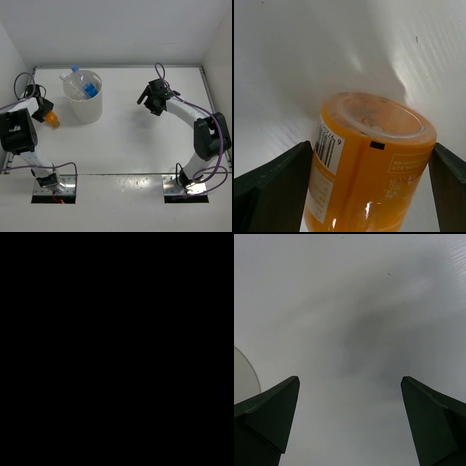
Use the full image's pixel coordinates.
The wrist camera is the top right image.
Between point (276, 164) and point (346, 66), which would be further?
point (346, 66)

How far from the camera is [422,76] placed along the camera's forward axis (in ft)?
0.54

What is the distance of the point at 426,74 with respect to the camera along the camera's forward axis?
0.17m

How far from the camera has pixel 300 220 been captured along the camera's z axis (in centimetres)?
12.8

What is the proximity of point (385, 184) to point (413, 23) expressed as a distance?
9.6 cm

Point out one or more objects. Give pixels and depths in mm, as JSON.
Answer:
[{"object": "orange bottle", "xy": [366, 181], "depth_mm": 114}]

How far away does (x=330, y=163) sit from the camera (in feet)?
0.39

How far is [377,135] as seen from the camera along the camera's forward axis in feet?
0.37

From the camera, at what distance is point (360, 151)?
11.0 cm

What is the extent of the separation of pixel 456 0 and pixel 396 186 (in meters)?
0.11

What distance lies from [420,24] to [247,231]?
0.14 metres

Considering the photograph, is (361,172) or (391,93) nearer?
(361,172)

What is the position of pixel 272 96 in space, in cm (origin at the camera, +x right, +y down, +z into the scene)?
(-4.6, -1.2, 16.3)

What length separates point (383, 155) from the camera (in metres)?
0.11

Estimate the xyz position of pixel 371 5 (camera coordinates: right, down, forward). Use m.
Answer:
(0.012, -0.063, 0.146)

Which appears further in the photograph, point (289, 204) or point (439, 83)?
point (439, 83)

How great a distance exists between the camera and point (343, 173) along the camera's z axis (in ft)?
0.38

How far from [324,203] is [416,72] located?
97 millimetres
